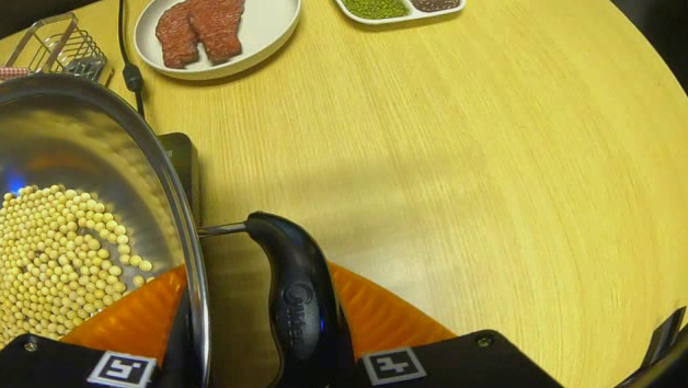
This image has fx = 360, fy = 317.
Input: Taking depth into account, what's the distance between the wooden table at column 479, row 135 and the pot at column 30, row 173? Answer in a sentence.
Output: I'd say 35.7 centimeters.
Input: Compute the depth of the point at column 149, row 316 in camera coordinates. Tell me briefly.
Output: Around 9.2 centimeters.
Input: Is it the point at column 233, row 169 or the pot at column 30, row 173 that's closer to the camera? Answer in a sentence.
Output: The pot at column 30, row 173 is nearer.
Input: Taking depth into account, what's the distance between the point at column 233, row 169 and the point at column 76, row 274? Answer in a sentence.
Output: The distance is about 17.0 centimeters.
Input: If you measured from the camera, how much farther would the wooden table at column 479, row 135 be than the point at column 9, row 238? Tell me briefly.
Output: Roughly 15.2 centimeters.
Input: Distance of the point at column 43, row 225 from the lens? Answer in a sentence.
Output: It's 15.6 centimeters away.
